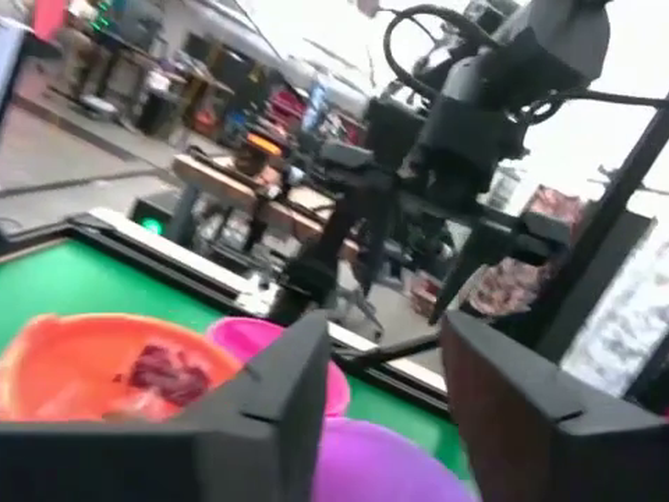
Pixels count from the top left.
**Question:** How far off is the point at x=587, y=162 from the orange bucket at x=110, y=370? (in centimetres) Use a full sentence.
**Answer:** The distance separating the orange bucket at x=110, y=370 and the point at x=587, y=162 is roughly 458.6 cm.

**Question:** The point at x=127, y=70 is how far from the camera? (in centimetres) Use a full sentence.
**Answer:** In this image, the depth of the point at x=127, y=70 is roughly 497.1 cm.

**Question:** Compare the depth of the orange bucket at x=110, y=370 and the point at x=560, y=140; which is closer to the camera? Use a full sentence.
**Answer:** Of the point at x=560, y=140 and the orange bucket at x=110, y=370, the one nearer the lens is the orange bucket at x=110, y=370.

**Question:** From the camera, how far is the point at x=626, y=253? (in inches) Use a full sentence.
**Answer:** From the viewpoint of this photo, the point at x=626, y=253 is 118.0 in away.

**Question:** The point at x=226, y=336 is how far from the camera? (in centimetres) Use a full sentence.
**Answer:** The estimated depth of the point at x=226, y=336 from the camera is 46.3 cm.

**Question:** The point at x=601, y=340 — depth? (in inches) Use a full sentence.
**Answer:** Looking through the camera, the point at x=601, y=340 is about 107.4 in away.

